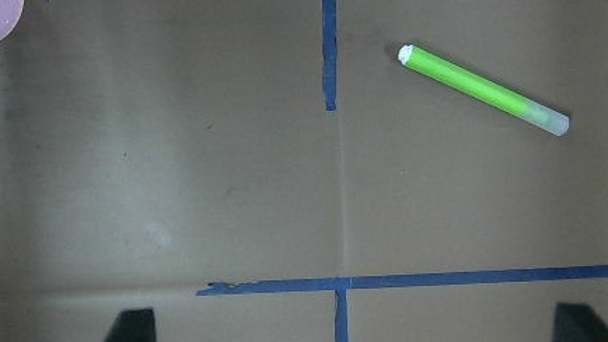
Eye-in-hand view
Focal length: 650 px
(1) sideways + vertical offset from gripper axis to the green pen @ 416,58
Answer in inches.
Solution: 2.7 inches to the right; 2.0 inches up
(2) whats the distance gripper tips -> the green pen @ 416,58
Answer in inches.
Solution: 12.6 inches
